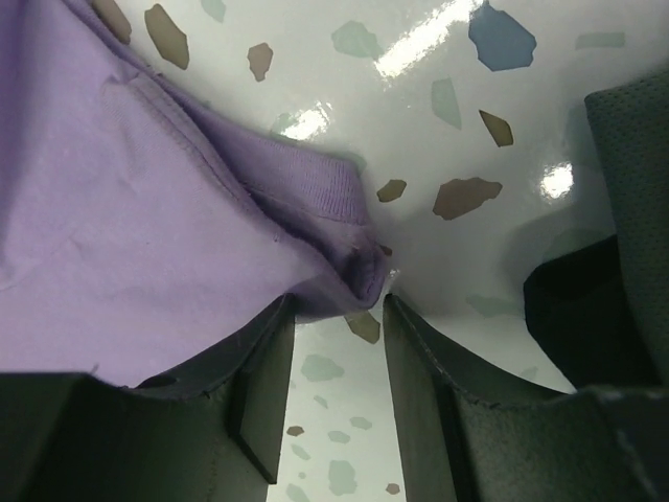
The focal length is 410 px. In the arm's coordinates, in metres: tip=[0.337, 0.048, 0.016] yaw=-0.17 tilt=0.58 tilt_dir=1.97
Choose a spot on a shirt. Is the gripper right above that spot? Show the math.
Shirt: at (345, 261)
Spot straight below the gripper: (339, 306)
Gap right in the picture ≈ 0.001 m
Gap up in the picture ≈ 0.016 m
Picture right, in the arm's axes = (cos(yaw), sin(yaw)) = (cos(-0.17), sin(-0.17)) = (0.986, -0.169)
Picture up, in the arm's axes = (-sin(yaw), cos(yaw)) = (0.169, 0.986)
Move = gap right × picture right + gap up × picture up = 0.001 × (0.986, -0.169) + 0.016 × (0.169, 0.986) = (0.004, 0.016) m
Target = tip + move = (0.337, 0.048) + (0.004, 0.016) = (0.341, 0.064) m
Length of the move = √(0.004² + 0.016²) = 0.016 m
Lined up (within 0.02 m)? 0.016 < 0.02, so yes
